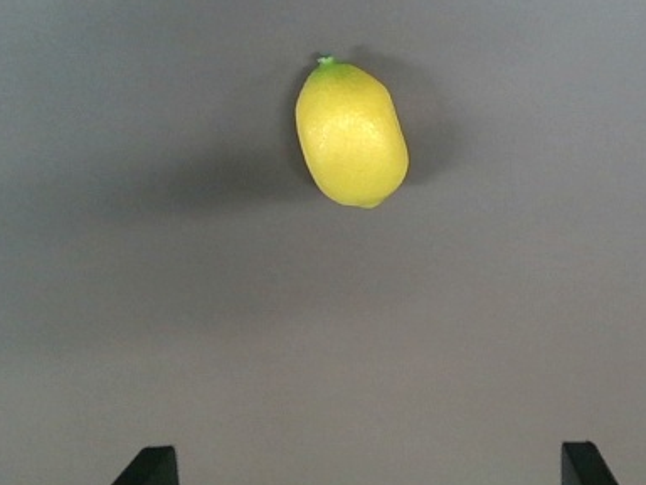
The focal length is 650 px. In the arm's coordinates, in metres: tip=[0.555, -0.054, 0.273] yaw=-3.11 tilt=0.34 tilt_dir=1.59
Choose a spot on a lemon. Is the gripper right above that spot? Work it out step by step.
Lemon: at (352, 140)
Spot straight below the gripper: (391, 142)
Offset right in the image ≈ -0.022 m
Offset up in the image ≈ 0.004 m
Image right, in the arm's axes = (cos(yaw), sin(yaw)) = (cos(-3.11), sin(-3.11)) = (-1.000, -0.032)
Image up, in the arm's axes = (-sin(yaw), cos(yaw)) = (0.032, -1.000)
Move = offset right * image right + offset up * image up = -0.022 * (-1.000, -0.032) + 0.004 * (0.032, -1.000) = (0.022, -0.003) m
Target = tip + move = (0.555, -0.054) + (0.022, -0.003) = (0.577, -0.057) m
Length of the move = sqrt(0.022^2 + (-0.003)^2) = 0.022 m
Lined up (within 0.02 m)? 0.022 >= 0.02, so no
